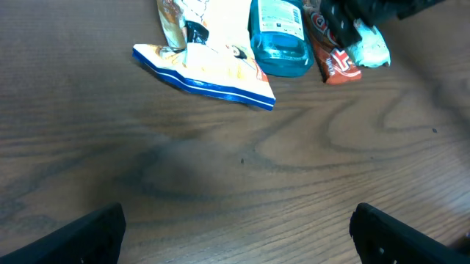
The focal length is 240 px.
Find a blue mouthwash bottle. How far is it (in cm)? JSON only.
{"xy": [281, 47], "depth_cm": 27.4}
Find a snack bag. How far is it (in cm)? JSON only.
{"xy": [206, 63], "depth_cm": 19.9}
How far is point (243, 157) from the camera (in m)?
0.242
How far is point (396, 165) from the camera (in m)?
0.296
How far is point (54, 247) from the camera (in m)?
0.064
